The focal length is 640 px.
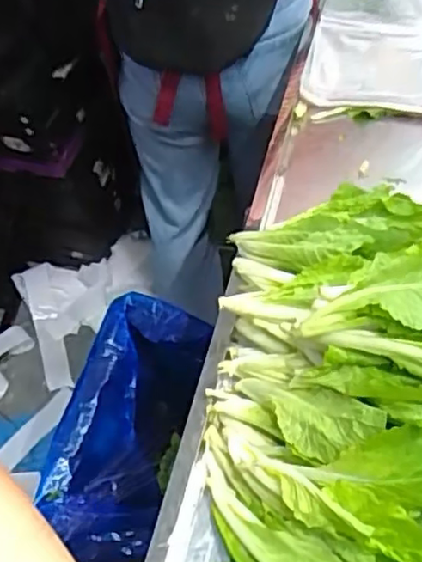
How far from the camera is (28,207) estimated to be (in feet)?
5.93

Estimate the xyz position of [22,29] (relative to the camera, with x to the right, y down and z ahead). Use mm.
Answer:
(-429, -574, 1628)

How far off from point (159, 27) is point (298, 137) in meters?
0.27

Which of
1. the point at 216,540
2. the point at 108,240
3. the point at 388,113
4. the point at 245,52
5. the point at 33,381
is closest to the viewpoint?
the point at 216,540

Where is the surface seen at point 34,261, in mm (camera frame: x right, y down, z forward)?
(-481, -45, 1853)

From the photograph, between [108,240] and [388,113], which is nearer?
[388,113]

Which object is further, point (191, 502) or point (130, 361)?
point (130, 361)

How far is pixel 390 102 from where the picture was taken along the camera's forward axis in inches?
36.08

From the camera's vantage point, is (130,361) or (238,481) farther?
(130,361)

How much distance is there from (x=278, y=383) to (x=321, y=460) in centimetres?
10.1

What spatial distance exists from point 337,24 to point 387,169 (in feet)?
0.97

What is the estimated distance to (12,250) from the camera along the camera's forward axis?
1901 mm

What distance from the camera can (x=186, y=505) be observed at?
0.58m

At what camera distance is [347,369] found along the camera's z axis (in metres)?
0.54

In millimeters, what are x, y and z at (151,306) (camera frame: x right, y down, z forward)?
(-87, 41, 983)

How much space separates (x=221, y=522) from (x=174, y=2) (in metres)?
0.73

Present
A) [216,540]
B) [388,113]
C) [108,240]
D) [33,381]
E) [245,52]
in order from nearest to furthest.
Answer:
[216,540]
[388,113]
[245,52]
[33,381]
[108,240]

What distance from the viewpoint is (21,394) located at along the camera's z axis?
163.8 cm

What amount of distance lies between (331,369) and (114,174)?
4.358 feet

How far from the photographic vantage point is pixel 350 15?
1.05 metres

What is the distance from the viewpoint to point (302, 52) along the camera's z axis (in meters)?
1.10

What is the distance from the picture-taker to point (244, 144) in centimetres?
118.1

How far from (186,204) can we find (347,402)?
88.4 centimetres
